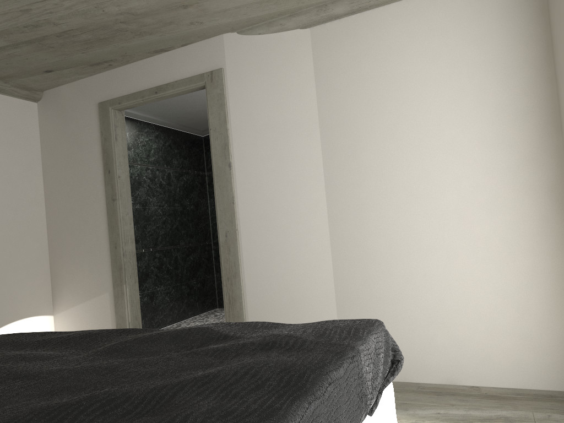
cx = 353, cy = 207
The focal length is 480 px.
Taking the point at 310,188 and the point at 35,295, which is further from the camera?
the point at 35,295

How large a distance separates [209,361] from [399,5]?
282cm

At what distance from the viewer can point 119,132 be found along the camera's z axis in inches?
177

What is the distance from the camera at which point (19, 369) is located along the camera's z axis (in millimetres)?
1508

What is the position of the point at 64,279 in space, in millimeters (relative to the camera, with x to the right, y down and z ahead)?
(-2885, 712, 4786)

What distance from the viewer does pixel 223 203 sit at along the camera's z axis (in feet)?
12.8

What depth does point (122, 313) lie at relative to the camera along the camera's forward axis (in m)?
4.42

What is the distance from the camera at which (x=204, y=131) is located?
753 centimetres

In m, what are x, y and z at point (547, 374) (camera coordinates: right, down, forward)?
(1.21, 1.04, 3.02)

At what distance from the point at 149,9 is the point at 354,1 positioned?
56.8 inches

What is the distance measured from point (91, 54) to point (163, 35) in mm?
739

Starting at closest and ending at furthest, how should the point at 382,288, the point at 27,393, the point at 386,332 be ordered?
the point at 27,393 < the point at 386,332 < the point at 382,288

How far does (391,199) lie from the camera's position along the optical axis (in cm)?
345

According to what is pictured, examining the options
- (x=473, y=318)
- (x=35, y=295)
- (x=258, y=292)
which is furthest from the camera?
(x=35, y=295)

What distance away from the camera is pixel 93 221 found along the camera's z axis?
4.59 meters

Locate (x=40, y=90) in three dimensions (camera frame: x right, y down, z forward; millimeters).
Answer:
(-3153, -1185, 4838)

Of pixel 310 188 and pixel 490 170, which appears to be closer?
pixel 490 170

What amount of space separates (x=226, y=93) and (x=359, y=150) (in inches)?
48.8

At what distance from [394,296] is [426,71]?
1594 millimetres

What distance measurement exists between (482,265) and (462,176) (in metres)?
0.61

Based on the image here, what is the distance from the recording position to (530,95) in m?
3.04

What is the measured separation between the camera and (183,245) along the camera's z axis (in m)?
7.07

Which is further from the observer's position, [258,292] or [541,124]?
[258,292]
